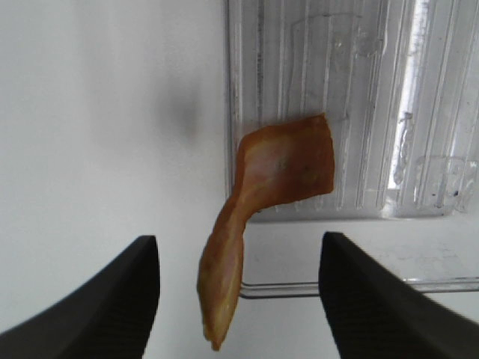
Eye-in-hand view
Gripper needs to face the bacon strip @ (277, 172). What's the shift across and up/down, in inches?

0.8 inches to the right and 0.0 inches up, roughly.

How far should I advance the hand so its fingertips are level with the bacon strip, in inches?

2.9 inches along the approach axis.

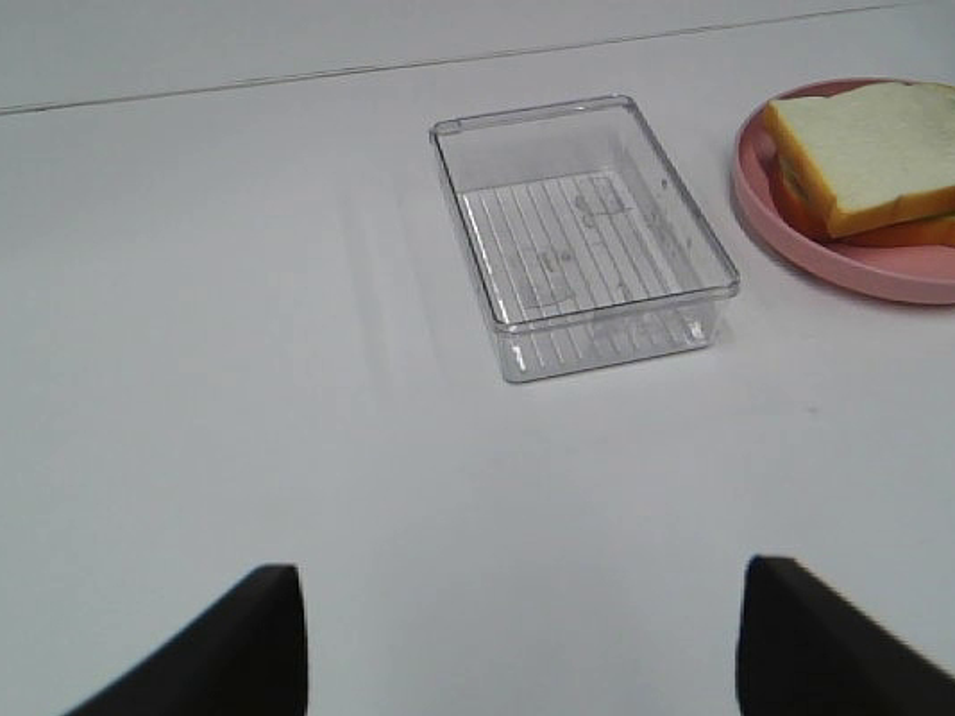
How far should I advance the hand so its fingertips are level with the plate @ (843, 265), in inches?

15.5 inches along the approach axis.

